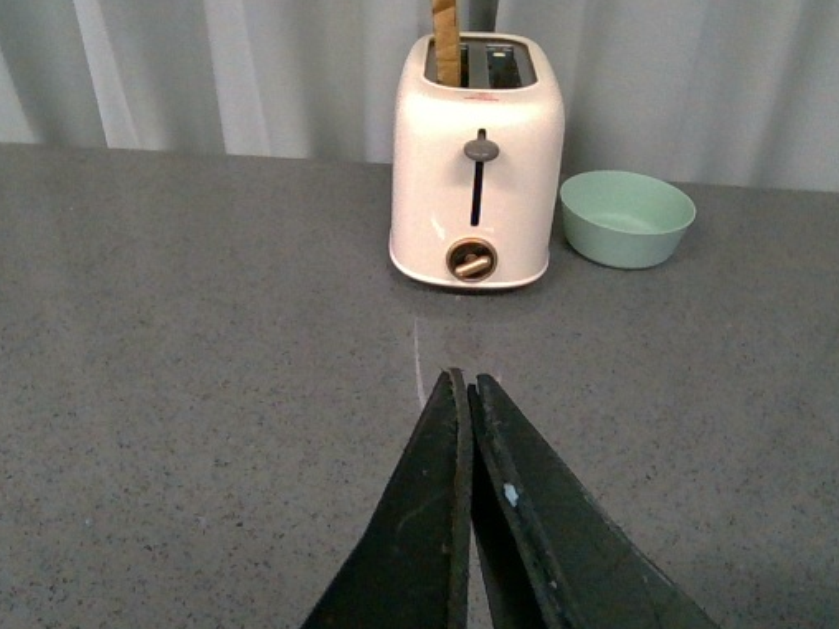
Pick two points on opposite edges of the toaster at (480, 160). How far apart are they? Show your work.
Real size ≈ 12.4 cm
Edge pixels: (393, 157), (558, 164)
Apparent size = √((558 − 393)² + (164 − 157)²) = 165 px
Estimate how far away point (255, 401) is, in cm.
43.9
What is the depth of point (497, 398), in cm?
9.2
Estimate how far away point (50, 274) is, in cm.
56.7
